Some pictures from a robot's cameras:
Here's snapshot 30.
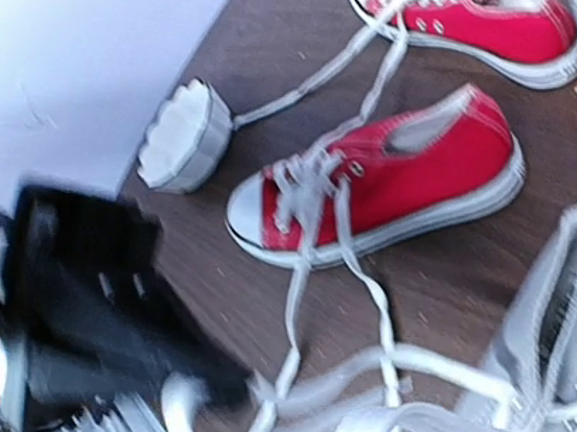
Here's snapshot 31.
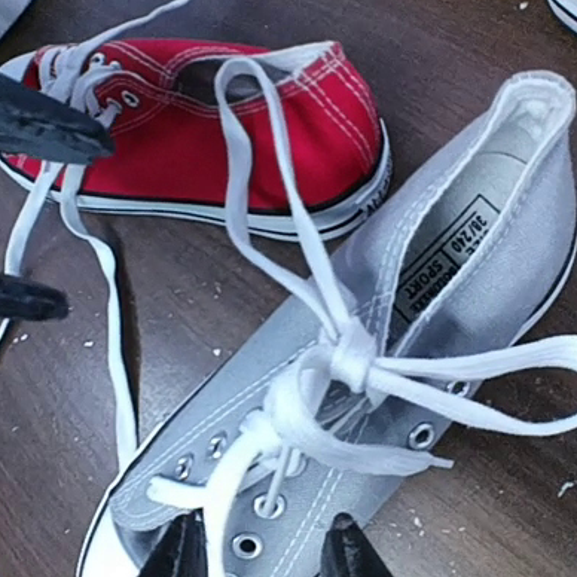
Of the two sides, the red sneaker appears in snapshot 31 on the left.
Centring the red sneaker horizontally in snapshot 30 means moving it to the left.
